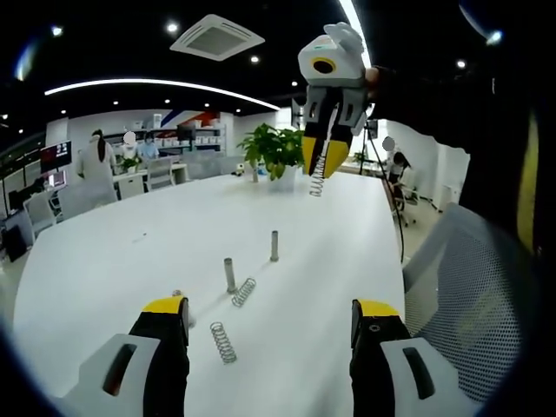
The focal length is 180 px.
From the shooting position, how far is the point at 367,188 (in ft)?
3.622

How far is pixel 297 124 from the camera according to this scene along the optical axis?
2.140 metres

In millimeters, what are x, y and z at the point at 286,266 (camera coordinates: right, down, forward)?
(21, 91, 323)

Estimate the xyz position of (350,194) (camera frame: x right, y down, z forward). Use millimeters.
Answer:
(396, -112, 894)

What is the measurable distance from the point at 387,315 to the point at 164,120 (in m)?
6.249

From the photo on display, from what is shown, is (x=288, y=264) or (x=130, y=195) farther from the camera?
(x=130, y=195)

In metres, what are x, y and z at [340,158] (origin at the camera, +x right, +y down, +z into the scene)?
(0.077, -0.066, 0.194)

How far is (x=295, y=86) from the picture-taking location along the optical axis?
13.783ft

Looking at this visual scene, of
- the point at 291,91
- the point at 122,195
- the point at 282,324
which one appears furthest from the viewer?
the point at 291,91

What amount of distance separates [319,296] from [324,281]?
0.040 metres

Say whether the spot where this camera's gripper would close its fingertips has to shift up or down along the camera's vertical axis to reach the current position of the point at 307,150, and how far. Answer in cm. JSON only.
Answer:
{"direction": "up", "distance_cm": 13.9}

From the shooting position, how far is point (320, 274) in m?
0.299

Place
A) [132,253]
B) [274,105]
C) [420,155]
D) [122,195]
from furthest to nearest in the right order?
[274,105], [420,155], [122,195], [132,253]

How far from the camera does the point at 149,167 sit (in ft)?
7.610

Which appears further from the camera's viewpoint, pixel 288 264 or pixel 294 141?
pixel 294 141

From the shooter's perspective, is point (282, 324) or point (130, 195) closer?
point (282, 324)

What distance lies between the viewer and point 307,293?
25.7 centimetres

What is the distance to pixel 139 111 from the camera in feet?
11.713

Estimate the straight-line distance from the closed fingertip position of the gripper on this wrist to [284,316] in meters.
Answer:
0.123

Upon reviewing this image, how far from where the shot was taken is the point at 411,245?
2.007 metres

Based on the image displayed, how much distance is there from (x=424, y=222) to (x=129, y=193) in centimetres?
518.8

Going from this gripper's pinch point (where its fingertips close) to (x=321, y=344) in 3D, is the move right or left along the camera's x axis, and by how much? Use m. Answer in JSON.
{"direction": "right", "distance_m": 0.051}

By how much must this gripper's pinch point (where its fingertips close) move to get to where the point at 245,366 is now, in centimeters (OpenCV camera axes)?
(-3.4, 9.8, 2.6)

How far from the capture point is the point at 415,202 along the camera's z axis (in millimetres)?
2679

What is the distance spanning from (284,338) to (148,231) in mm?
455

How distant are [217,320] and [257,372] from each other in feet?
0.292

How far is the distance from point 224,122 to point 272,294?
714.0cm
